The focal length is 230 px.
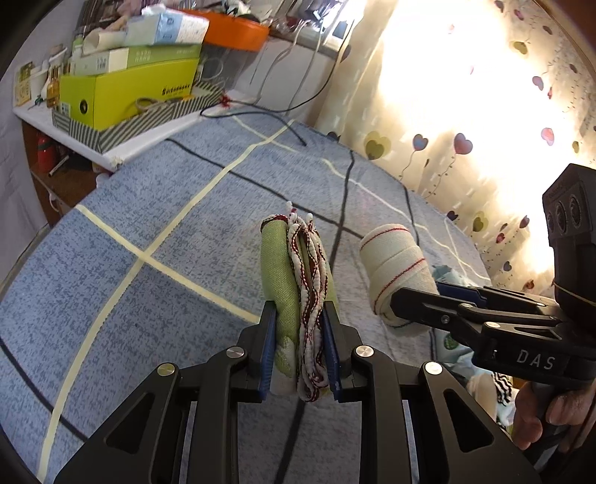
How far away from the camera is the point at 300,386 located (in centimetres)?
9.7

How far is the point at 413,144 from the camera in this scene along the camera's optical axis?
46.7cm

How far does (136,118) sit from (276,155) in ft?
0.760

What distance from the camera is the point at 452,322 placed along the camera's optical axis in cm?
9.6

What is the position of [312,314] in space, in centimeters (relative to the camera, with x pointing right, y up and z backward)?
(0.8, -3.1, -10.8)

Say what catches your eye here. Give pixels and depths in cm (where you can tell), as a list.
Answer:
- orange bin (231, 31)
- white roll (394, 260): 14.1 cm
- blue checked bedspread (148, 208): 19.1 cm
- yellow-green box (126, 89)

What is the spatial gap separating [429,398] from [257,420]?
0.413 ft

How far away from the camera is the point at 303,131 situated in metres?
0.465

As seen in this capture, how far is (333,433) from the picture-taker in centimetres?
13.7

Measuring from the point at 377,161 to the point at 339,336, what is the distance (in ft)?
1.779

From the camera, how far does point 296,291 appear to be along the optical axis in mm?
117

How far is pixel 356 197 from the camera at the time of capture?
368 mm

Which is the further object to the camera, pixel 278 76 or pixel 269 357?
pixel 278 76

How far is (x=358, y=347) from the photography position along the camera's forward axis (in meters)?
0.079

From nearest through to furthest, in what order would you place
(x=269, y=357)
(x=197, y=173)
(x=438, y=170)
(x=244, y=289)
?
(x=269, y=357) < (x=244, y=289) < (x=197, y=173) < (x=438, y=170)

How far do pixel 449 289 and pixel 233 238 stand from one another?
19.4 cm

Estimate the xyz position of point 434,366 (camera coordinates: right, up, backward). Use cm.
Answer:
(4.9, -4.2, -6.3)

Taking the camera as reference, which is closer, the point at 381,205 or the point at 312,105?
the point at 381,205
